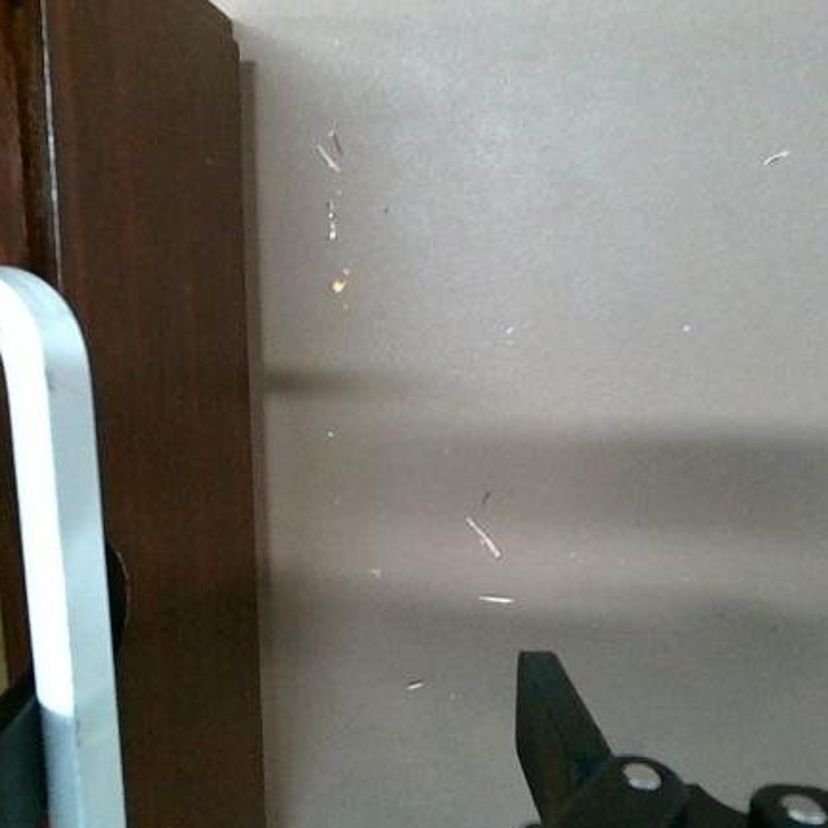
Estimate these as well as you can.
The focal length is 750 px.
Q: How far is the fingertip position from the white handle @ (23, 313)?
A: 0.097 metres, roughly.
